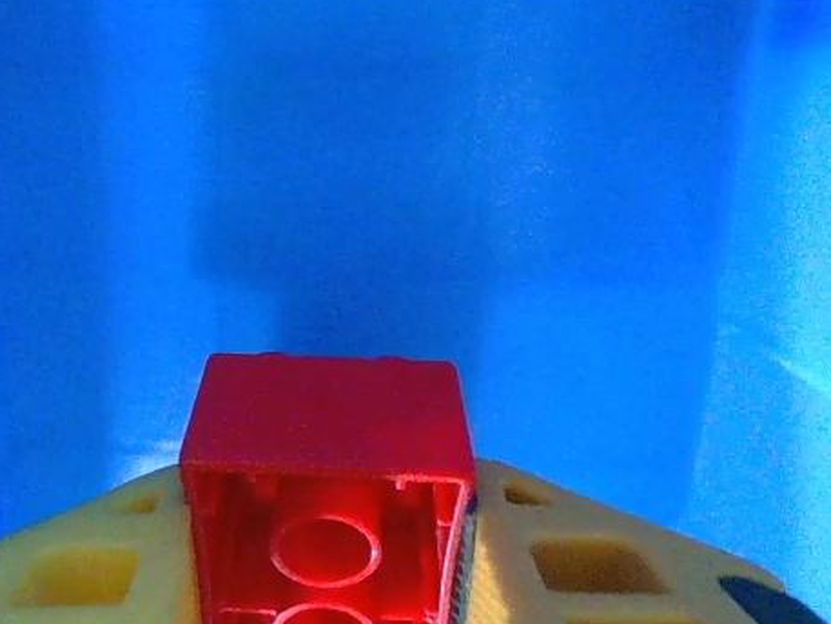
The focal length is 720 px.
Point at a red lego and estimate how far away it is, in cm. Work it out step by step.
Position in the image: (325, 470)
Edge pixels: (191, 512), (465, 512)
Size in pixels = 465 - 191 = 274 px
Actual size ≈ 2.9 cm
Distance from the camera = focal length * actual size / size in pixels = 720 * 2.9 / 274 = 7.6 cm
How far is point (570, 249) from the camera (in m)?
0.119
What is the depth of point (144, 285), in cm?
12.4
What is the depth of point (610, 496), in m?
0.129
